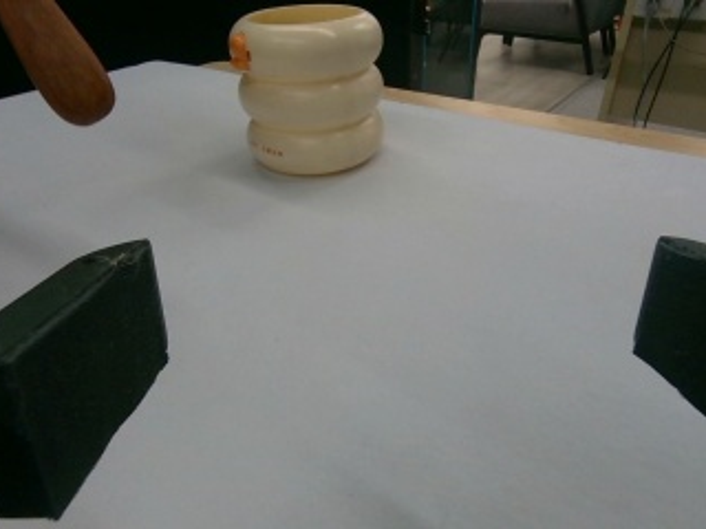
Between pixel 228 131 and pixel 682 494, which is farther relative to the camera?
pixel 228 131

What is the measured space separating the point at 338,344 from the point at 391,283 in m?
0.05

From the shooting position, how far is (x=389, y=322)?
0.22 metres

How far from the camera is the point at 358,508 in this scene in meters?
0.15

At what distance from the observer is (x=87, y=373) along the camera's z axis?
0.219 feet

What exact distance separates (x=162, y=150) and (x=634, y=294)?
14.02 inches

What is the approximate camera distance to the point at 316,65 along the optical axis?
0.30 metres

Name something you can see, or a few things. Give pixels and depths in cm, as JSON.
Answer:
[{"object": "cup", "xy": [307, 89], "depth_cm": 30.6}]

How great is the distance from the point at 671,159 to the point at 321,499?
0.34 metres

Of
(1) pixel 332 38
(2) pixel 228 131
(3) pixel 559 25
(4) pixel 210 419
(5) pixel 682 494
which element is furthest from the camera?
(3) pixel 559 25

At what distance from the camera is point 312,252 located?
26.6 cm

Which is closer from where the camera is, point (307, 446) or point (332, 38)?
point (307, 446)

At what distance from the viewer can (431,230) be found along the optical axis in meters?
0.28

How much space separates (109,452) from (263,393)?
0.185ft

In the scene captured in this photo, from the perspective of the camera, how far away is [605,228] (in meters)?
0.27

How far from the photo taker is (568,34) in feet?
10.35

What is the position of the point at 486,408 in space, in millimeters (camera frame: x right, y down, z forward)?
(50, 54, 176)

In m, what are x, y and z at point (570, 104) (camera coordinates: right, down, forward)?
(1.191, -0.875, 2.582)
